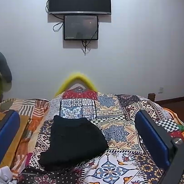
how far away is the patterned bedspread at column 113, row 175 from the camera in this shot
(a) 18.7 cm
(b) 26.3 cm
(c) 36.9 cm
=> c
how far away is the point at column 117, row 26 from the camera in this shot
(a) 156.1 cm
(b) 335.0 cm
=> a
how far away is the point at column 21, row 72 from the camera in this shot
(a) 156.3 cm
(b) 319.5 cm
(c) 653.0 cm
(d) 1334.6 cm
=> a
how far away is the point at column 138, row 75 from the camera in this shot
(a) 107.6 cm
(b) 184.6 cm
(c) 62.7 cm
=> b
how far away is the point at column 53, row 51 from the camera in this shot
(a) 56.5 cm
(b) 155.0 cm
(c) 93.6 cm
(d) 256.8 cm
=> b
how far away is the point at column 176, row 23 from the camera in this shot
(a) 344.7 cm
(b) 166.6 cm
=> b
